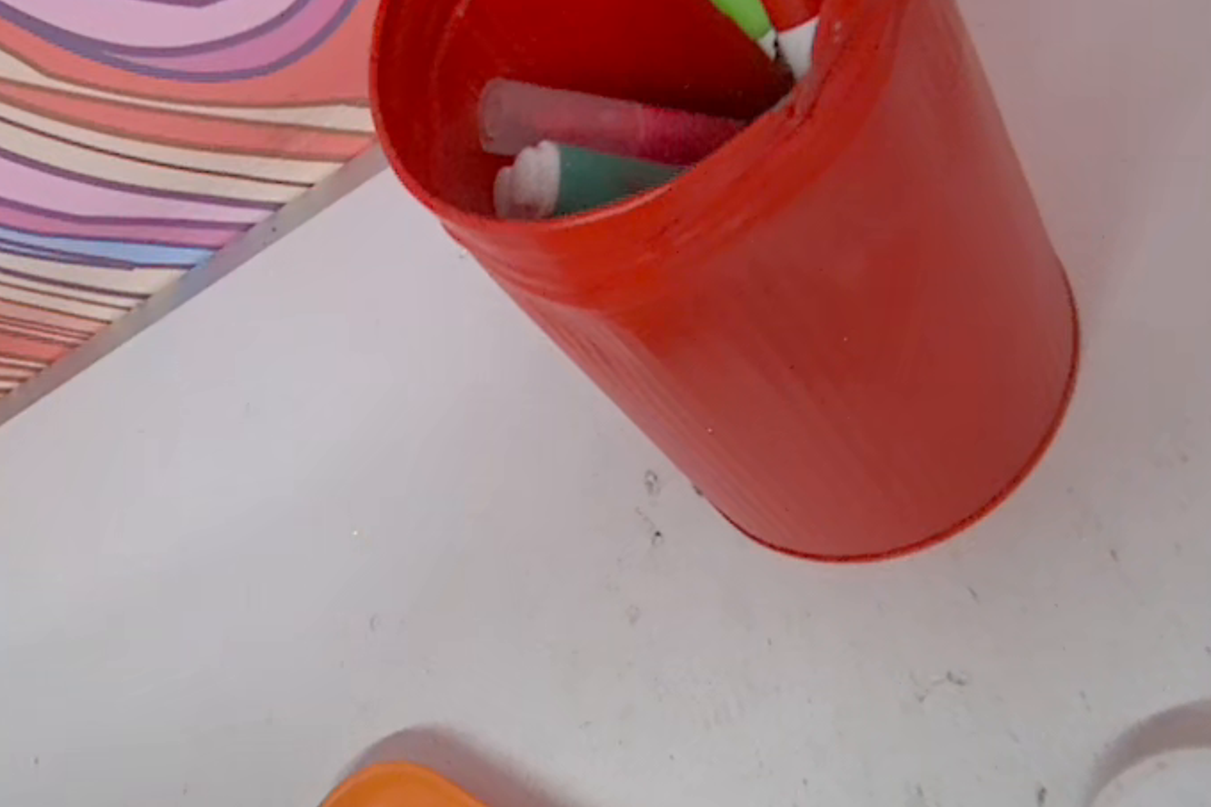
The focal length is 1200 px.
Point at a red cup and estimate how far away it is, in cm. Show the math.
Location: (825, 317)
Edge pixels: (471, 256), (976, 59)
Size in the image = sqrt((976 - 471)**2 + (256 - 59)**2) = 542 px
Actual size ~ 9.7 cm
Depth = focal length * actual size / size in the image = 1200 * 9.7 / 542 = 21.5 cm
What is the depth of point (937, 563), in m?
0.296
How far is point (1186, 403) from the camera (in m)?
0.278
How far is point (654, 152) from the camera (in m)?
0.272
